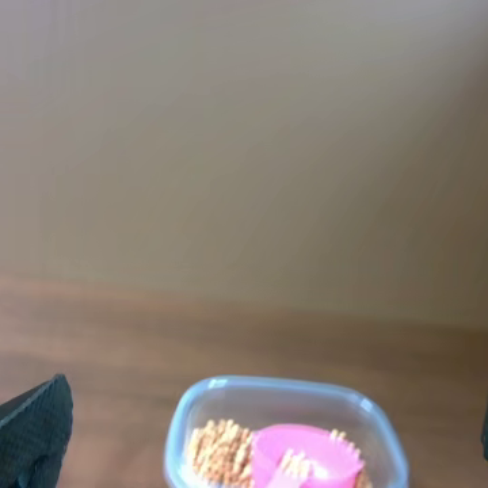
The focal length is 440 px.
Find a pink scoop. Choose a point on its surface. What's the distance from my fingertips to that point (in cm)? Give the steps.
Where the fingertips would meet: pixel (284, 404), depth ≈ 9.5 cm
Pink scoop: pixel (336, 461), depth ≈ 32.0 cm
Ahead = object depth - fingertip depth = 32.0 - 9.5 = 22.5 cm
Right of the fingertips ≈ 3.8 cm
Down from the fingertips ≈ 12.5 cm
Total distance = √(ahead² + right² + down²) = √(22.5² + 3.8² + 12.5²) = 26.0 cm
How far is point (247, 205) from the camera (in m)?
0.611
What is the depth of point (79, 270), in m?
0.613
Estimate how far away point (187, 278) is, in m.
0.635
